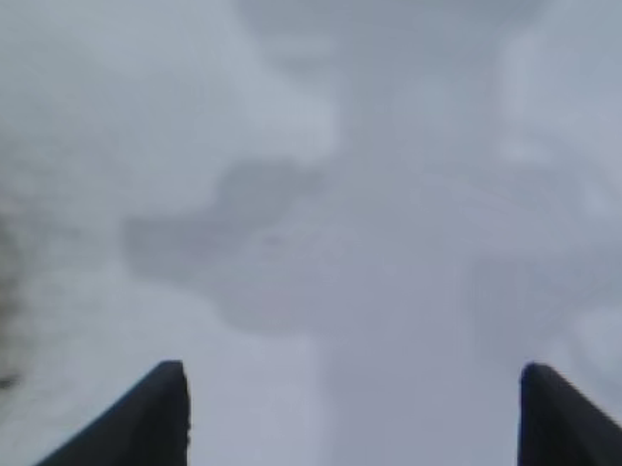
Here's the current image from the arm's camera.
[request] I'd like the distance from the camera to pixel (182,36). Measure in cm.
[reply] About 22.3 cm
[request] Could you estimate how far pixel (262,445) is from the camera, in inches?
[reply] About 9.7 in
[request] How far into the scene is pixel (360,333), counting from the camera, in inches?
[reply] About 9.3 in
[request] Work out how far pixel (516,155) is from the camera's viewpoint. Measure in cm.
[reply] About 21.9 cm
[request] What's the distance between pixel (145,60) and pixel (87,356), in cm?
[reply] About 9.9 cm
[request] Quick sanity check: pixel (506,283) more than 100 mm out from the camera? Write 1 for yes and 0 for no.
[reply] 1
